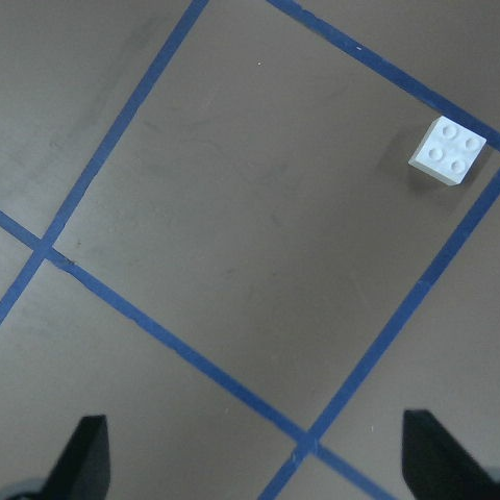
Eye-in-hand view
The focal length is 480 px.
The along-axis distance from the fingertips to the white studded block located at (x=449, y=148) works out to 157 mm.
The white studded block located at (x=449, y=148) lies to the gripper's right.
